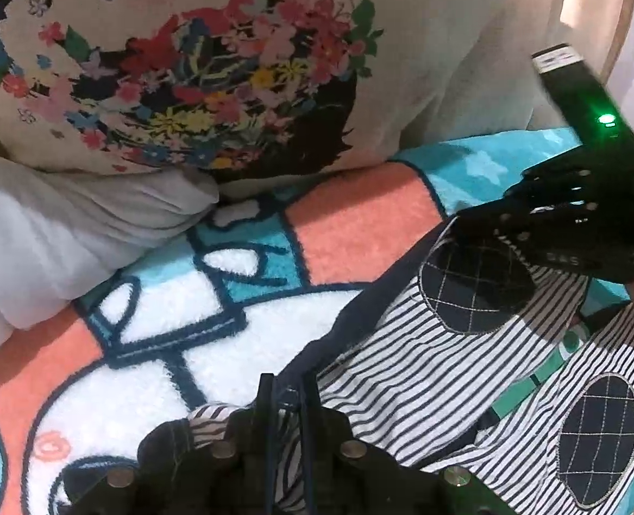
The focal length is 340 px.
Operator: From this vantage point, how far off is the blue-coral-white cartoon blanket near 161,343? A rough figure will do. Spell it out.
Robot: nineteen centimetres
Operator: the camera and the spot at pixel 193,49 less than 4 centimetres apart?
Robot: no
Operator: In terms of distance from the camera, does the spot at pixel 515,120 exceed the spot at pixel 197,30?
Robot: yes
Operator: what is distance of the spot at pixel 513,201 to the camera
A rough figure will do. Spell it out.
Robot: twenty centimetres
